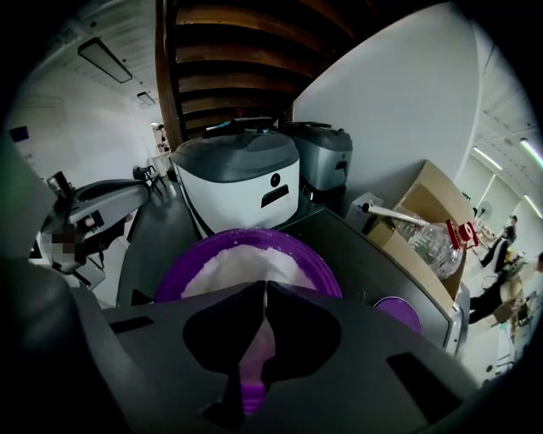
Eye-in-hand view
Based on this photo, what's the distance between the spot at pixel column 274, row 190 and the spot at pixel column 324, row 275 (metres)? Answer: 0.414 m.
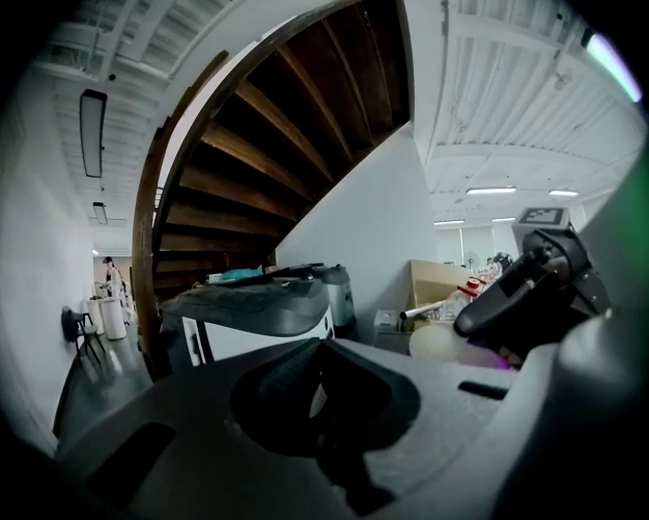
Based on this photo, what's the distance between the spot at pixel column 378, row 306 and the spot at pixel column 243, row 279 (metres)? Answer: 1.305 m.
